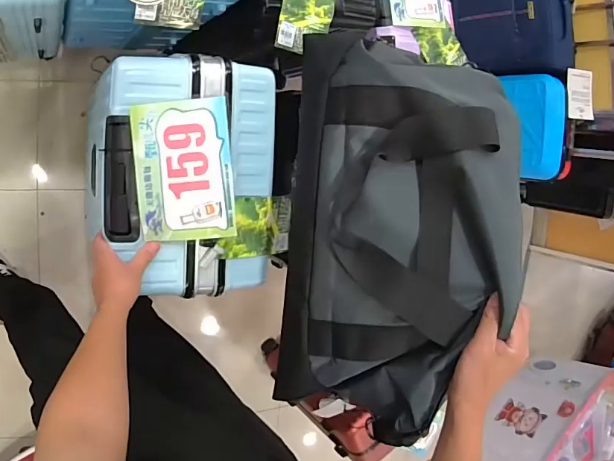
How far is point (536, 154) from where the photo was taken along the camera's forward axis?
1.35 m

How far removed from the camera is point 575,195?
5.784 ft

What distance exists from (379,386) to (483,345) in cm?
17.1

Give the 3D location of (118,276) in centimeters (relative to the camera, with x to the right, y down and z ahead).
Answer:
(-25.6, 6.7, 59.2)

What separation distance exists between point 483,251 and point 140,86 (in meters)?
0.51

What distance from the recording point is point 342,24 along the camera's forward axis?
0.78 metres

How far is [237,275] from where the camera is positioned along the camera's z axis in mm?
739

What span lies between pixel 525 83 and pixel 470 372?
118.0 centimetres

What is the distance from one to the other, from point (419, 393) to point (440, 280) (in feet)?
0.44

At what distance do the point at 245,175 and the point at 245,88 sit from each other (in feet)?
0.46

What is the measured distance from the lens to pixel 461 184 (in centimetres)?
49.2

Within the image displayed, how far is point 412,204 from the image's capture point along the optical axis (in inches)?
20.60

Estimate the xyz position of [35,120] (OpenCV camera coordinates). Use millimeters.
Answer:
(-693, -281, 1011)

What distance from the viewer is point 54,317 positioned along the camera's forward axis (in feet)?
2.98

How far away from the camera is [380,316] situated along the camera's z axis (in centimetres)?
53.0

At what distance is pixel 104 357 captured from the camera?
0.47 m

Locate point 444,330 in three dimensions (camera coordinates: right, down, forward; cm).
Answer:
(15.9, 11.3, 49.8)
